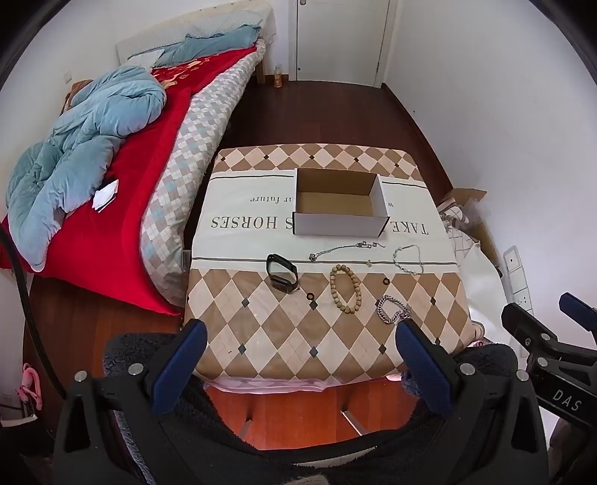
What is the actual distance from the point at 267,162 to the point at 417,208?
39.7cm

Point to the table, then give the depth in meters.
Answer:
[328,343], 0.364 meters

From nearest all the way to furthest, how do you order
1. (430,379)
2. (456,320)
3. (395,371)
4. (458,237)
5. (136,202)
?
(430,379)
(395,371)
(456,320)
(136,202)
(458,237)

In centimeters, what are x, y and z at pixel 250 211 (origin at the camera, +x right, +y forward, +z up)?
(-10.8, 48.6, 9.1)

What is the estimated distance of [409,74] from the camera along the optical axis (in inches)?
49.69

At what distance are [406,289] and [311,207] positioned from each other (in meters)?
0.263

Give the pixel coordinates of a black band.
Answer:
(282,272)

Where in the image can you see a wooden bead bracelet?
(346, 288)

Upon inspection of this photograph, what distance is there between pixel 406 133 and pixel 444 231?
53.02 inches

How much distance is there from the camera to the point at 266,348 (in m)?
0.359

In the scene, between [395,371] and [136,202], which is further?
[136,202]

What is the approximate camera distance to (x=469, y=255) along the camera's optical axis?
2.381ft

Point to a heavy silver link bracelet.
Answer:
[393,309]

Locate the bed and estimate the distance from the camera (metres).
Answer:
(112, 209), 0.422 metres

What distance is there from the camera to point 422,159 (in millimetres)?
1283

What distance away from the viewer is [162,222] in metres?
0.461

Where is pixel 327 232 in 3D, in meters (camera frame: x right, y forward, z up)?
(0.053, 0.452, 0.040)

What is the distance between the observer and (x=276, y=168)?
548mm

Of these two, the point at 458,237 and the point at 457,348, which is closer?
the point at 457,348

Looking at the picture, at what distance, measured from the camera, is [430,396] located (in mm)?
69

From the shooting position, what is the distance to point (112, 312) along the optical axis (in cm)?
79.9

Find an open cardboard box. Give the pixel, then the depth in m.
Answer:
[340,203], 0.499 m

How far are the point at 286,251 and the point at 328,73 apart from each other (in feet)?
7.272
